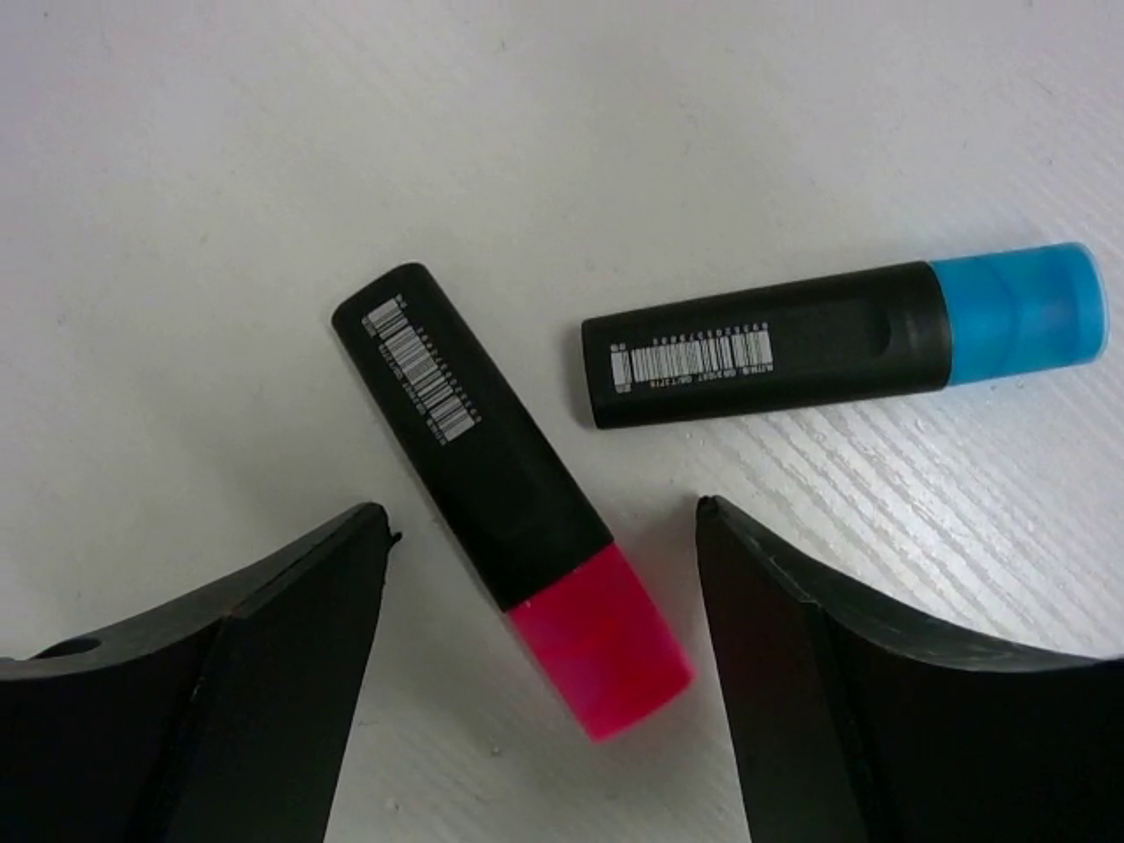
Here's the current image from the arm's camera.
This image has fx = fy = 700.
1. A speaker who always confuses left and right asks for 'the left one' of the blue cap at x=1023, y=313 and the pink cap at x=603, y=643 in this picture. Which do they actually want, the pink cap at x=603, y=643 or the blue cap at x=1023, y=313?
the blue cap
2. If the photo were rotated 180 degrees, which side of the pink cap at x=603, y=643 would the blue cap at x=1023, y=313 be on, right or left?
left
